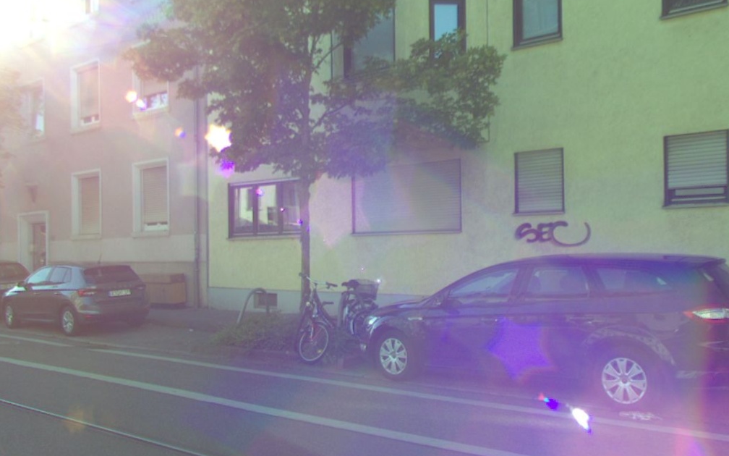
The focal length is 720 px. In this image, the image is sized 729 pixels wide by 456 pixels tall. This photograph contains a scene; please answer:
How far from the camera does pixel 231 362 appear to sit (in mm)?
10597

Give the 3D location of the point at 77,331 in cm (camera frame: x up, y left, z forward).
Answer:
(-201, 578, 1423)

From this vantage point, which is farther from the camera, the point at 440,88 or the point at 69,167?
the point at 69,167

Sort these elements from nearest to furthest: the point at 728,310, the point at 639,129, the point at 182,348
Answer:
the point at 728,310 → the point at 639,129 → the point at 182,348

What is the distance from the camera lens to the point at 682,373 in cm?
673

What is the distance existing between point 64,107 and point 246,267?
9.53 metres

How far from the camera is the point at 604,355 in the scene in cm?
737

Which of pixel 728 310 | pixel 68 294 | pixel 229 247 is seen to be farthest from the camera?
pixel 229 247

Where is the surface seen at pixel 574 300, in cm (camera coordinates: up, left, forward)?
(-72, -214, 746)

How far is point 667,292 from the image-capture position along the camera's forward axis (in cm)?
690

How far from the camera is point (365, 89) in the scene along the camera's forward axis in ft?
35.8

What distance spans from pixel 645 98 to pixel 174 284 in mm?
11430

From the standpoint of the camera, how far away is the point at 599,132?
448 inches

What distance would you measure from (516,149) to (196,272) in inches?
346

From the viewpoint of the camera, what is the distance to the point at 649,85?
10914mm

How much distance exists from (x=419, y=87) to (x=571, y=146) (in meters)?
2.61

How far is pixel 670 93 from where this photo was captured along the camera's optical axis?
1074 cm

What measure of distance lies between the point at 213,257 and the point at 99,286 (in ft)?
11.2

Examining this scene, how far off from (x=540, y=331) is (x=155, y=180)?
13981 mm

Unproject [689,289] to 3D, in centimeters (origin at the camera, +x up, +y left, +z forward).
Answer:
(-56, -303, 687)

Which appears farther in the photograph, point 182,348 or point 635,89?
point 182,348

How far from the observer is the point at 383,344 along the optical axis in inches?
355

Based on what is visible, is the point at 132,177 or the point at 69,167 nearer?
the point at 132,177
